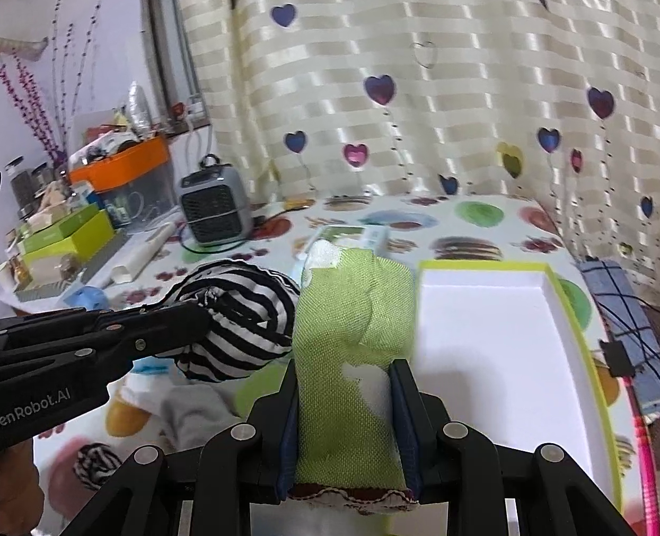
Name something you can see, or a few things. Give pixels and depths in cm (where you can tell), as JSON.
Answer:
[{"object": "folded green cloth", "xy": [352, 324], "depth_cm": 11.7}, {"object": "blue plaid cloth", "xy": [627, 324]}]

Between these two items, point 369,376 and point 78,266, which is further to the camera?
point 78,266

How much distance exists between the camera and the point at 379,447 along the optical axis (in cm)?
8.9

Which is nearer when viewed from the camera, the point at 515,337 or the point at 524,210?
the point at 515,337

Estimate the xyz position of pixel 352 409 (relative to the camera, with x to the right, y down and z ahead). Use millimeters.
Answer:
(7, 43, 93)

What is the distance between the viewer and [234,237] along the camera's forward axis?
21.25 inches

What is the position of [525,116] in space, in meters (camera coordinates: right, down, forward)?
(0.348, -0.281, 0.467)

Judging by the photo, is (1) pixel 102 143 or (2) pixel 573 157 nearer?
(2) pixel 573 157

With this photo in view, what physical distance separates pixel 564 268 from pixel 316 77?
1.775 ft

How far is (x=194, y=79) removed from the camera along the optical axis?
2.522 ft

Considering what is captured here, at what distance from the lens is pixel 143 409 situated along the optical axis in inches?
10.12

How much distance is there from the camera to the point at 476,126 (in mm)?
534

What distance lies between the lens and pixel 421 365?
0.882 feet

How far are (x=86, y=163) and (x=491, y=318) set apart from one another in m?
0.920

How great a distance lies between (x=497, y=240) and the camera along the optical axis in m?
0.422

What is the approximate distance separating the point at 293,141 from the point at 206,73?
246 millimetres

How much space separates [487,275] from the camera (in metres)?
0.334

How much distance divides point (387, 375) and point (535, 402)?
0.190 m
